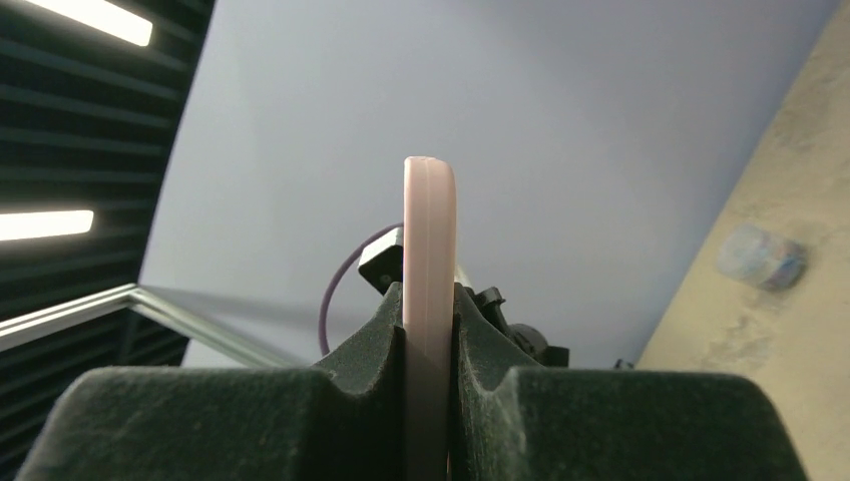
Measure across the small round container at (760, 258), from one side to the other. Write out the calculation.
Real size: about 5.5 cm
Edges: (751, 284), (772, 232)
Size in the image = sqrt((772 - 751)^2 + (284 - 232)^2) = 56 px
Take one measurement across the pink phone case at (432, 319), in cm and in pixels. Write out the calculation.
Real size: about 1.1 cm
Edges: (403, 319), (451, 319)
Size in the image = 451 - 403 = 48 px
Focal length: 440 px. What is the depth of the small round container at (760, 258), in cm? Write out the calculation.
Depth = focal length * real size / size in the image = 440 * 5.5 / 56 = 43.2 cm
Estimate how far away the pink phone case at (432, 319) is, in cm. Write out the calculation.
Depth = focal length * real size / size in the image = 440 * 1.1 / 48 = 10.1 cm
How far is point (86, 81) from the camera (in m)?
2.04
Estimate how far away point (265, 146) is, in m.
0.79
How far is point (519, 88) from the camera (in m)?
0.68
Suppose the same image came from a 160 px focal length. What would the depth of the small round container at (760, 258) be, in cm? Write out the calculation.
Depth = focal length * real size / size in the image = 160 * 5.5 / 56 = 15.7 cm
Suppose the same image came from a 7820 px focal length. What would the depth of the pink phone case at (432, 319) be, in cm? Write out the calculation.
Depth = focal length * real size / size in the image = 7820 * 1.1 / 48 = 179.2 cm
